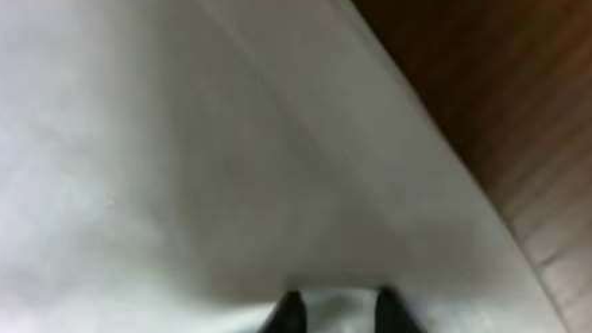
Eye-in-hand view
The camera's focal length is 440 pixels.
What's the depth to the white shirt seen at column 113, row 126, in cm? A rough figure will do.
10 centimetres
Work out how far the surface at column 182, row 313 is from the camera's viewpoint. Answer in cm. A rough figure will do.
11 centimetres
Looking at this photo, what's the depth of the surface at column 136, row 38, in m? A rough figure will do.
0.09 metres
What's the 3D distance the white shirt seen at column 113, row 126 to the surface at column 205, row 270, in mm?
38 millimetres
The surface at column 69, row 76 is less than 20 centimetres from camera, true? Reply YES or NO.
YES
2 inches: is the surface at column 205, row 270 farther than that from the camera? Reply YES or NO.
YES
